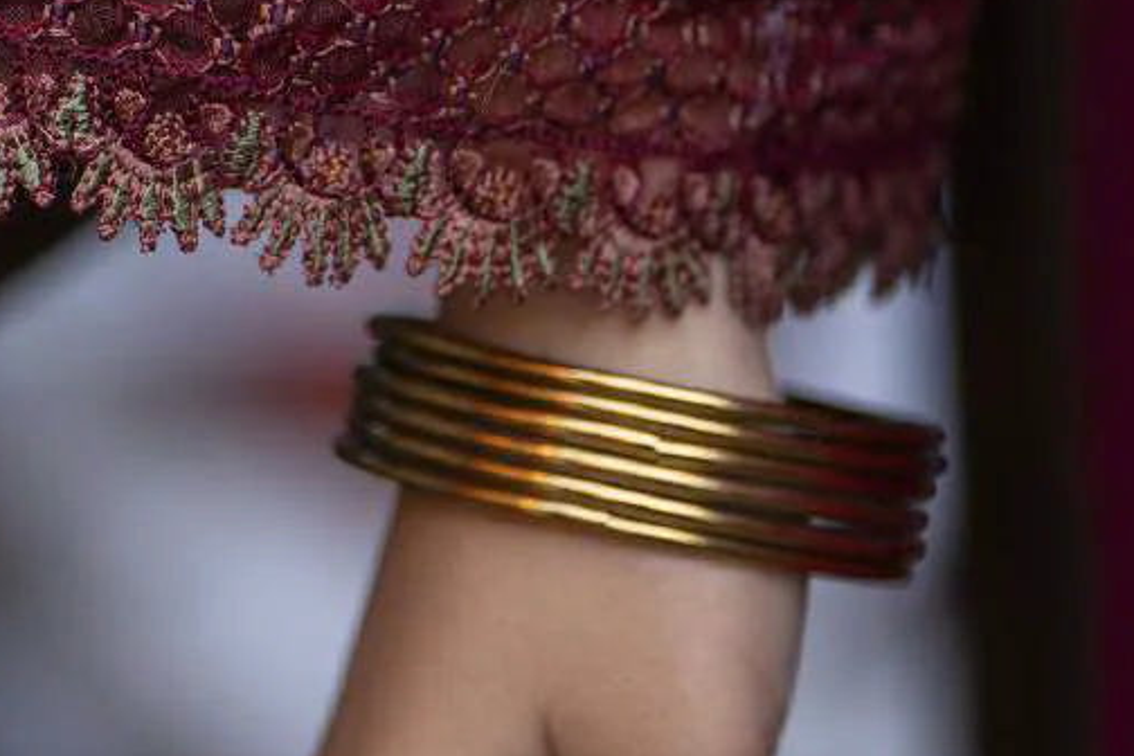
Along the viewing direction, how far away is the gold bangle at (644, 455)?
54.7 cm

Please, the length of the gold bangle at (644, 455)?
6.3 cm

